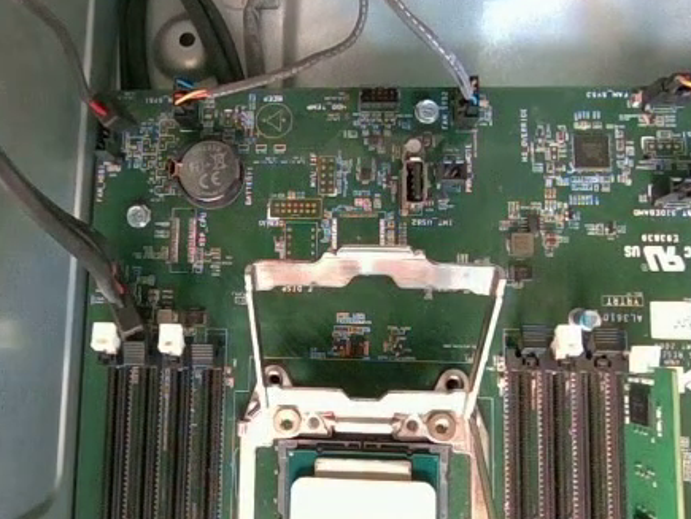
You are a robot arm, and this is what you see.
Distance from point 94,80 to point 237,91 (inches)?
1.9 in.

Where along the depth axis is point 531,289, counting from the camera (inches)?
8.0 in.

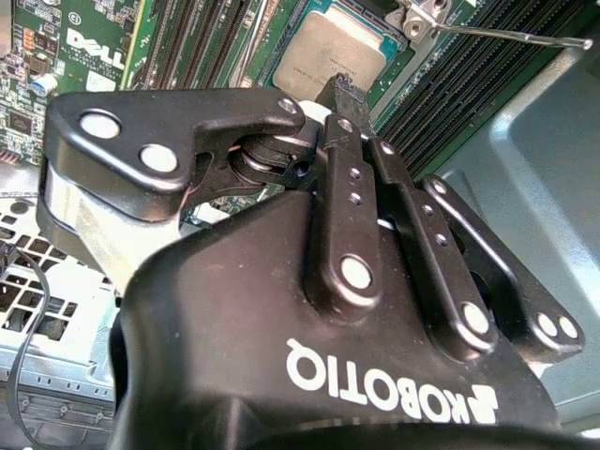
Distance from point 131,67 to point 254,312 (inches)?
5.6 in.

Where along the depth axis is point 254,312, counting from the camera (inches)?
2.2 in.

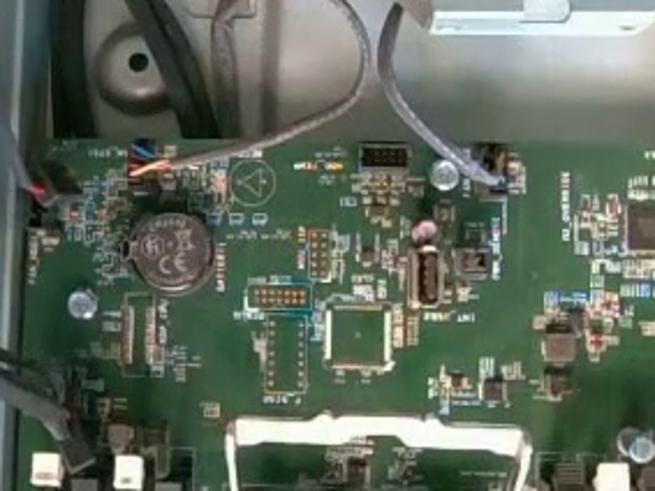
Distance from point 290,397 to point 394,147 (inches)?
2.7 in.

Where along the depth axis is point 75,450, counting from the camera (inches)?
8.5 in.

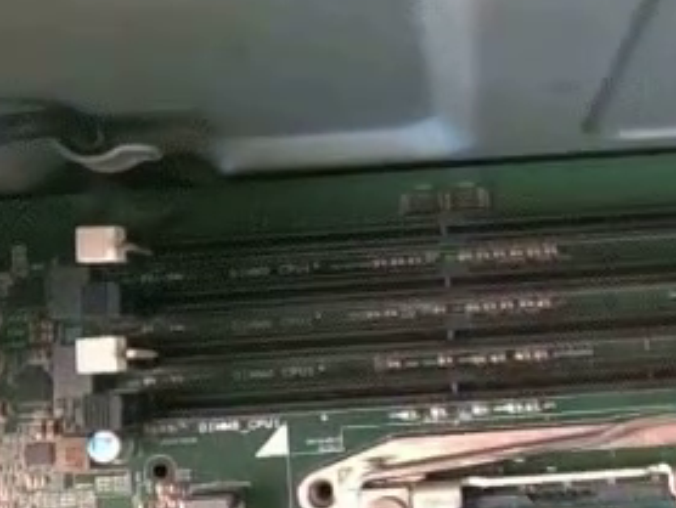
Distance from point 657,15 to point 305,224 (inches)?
3.7 in.

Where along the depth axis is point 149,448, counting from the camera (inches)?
7.7 in.

